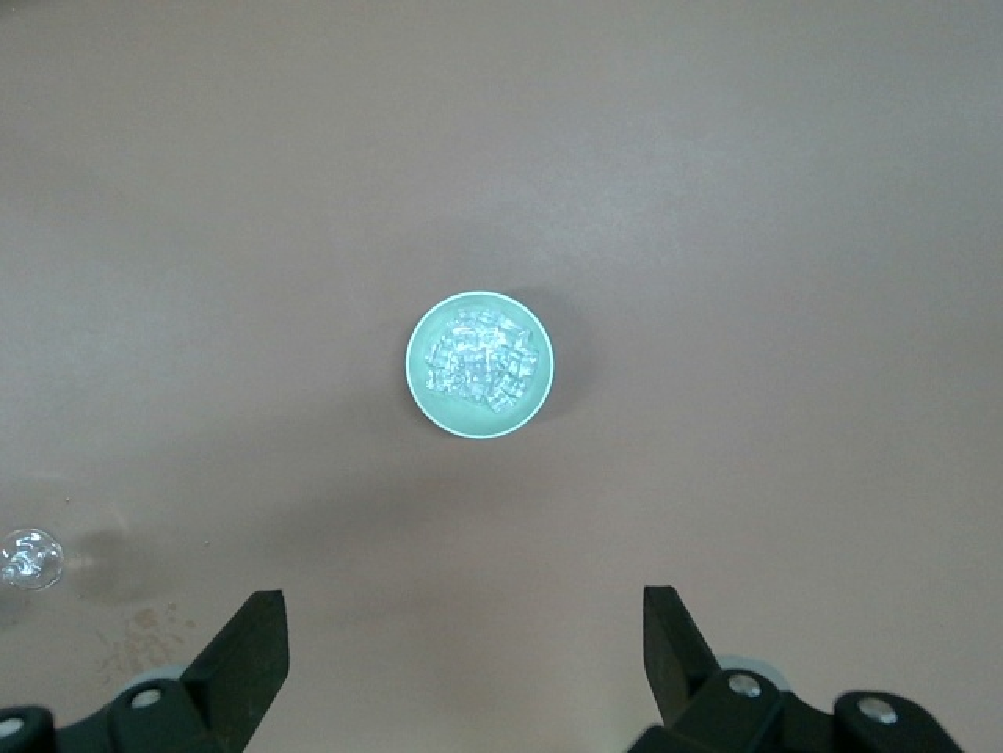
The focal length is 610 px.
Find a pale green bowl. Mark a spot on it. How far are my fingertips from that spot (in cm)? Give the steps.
Where the fingertips would meet: at (465, 600), depth ≈ 16.4 cm
Pale green bowl: at (464, 419), depth ≈ 57.9 cm
Ahead = object depth - fingertip depth = 57.9 - 16.4 = 41.5 cm
Right of the fingertips ≈ -2.8 cm
Down from the fingertips ≈ -2.1 cm
Distance = sqrt(ahead^2 + right^2 + down^2) = sqrt(41.5^2 + (-2.8)^2 + (-2.1)^2) = 41.6 cm
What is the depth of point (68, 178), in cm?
58.2
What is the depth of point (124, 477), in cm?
62.5
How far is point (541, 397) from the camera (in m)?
0.558
